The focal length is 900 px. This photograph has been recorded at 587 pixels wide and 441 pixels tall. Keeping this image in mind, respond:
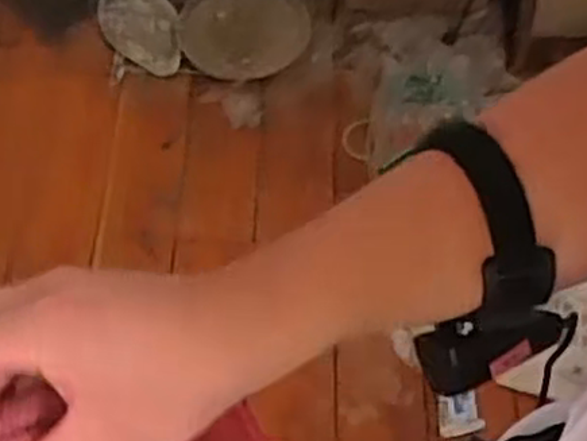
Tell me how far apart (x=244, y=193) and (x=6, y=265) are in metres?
0.79

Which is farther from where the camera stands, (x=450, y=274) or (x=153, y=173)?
(x=153, y=173)

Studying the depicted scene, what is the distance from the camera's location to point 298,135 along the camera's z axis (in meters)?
1.97

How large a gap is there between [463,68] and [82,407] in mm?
1690

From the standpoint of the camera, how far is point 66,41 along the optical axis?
2.20m

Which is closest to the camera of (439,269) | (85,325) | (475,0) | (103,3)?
(85,325)

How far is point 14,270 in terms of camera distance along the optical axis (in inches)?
91.81

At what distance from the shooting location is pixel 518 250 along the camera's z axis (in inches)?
16.07

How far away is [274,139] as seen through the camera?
1.95 metres

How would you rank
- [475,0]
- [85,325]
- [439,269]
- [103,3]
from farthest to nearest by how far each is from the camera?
1. [103,3]
2. [475,0]
3. [439,269]
4. [85,325]

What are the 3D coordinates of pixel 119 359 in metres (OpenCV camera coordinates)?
(-0.071, 0.056, 0.361)

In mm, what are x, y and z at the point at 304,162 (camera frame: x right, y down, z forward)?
(22, -125, 1980)

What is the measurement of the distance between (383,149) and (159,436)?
5.002 ft

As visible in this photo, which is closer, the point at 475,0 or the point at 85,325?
the point at 85,325

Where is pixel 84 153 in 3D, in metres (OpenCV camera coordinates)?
(-0.538, -0.172, 2.321)

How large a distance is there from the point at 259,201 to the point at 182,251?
0.20m

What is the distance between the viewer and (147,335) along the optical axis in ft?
1.19

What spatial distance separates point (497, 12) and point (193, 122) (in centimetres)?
67.6

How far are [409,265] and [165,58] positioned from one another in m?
1.69

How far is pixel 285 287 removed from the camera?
0.39m

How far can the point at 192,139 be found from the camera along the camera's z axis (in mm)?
1910

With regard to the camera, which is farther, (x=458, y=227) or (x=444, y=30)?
(x=444, y=30)

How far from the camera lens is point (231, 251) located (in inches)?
75.40
